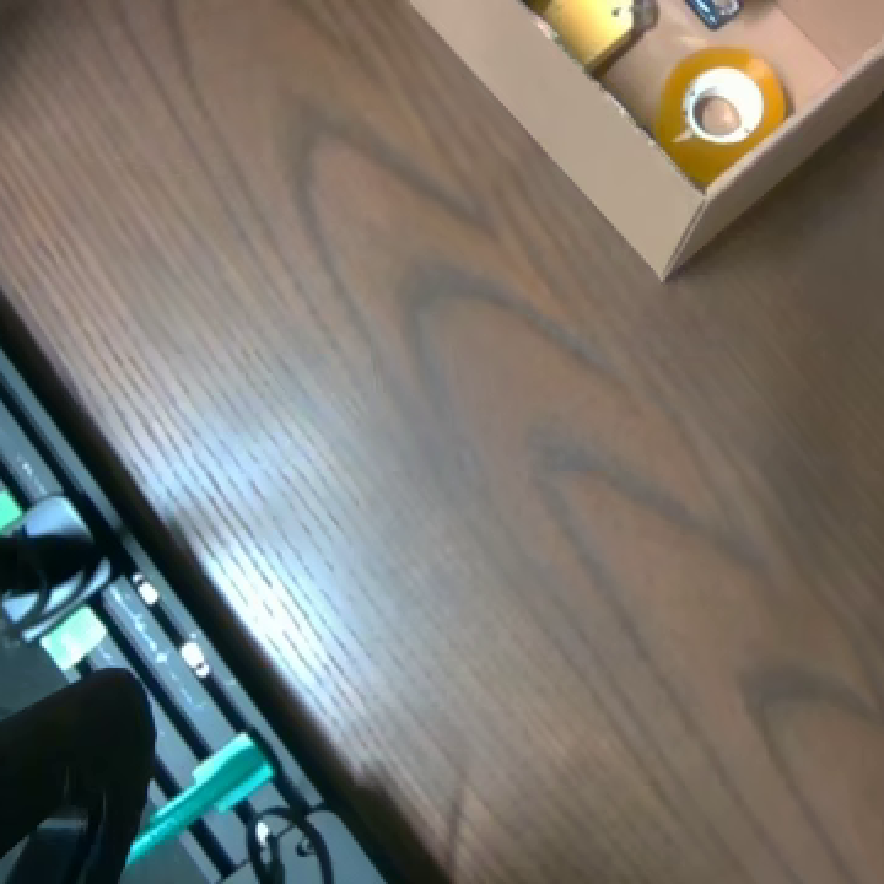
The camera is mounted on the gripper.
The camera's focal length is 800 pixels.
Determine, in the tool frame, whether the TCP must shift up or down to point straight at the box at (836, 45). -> up
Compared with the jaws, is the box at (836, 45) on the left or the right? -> right
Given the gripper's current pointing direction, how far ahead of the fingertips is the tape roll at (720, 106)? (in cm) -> about 31.7 centimeters
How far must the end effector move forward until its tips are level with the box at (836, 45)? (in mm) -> about 342 millimeters
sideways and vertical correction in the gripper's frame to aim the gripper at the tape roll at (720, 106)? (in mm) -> right by 88 millimeters, up by 58 millimeters
